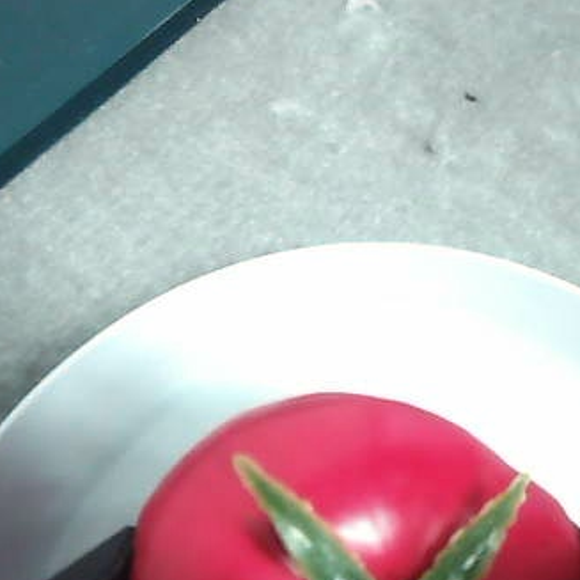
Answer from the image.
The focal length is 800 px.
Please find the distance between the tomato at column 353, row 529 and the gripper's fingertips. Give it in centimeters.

0.8 cm.

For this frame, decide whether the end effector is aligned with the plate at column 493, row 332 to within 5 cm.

Yes.

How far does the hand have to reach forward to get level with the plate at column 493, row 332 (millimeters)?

82 mm.

